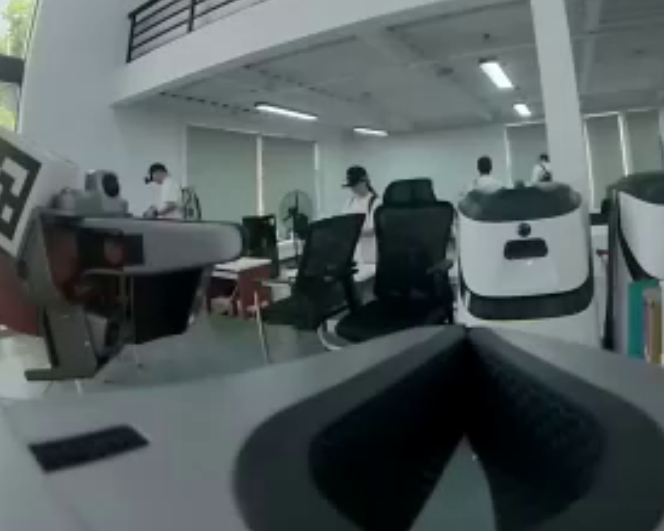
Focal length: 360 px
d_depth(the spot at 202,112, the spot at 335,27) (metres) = 3.30
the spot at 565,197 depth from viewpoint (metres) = 1.20
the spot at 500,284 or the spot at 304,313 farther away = spot at 304,313
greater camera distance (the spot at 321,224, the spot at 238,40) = spot at 238,40
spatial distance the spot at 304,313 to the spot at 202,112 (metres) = 4.92
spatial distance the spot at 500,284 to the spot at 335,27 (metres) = 2.35
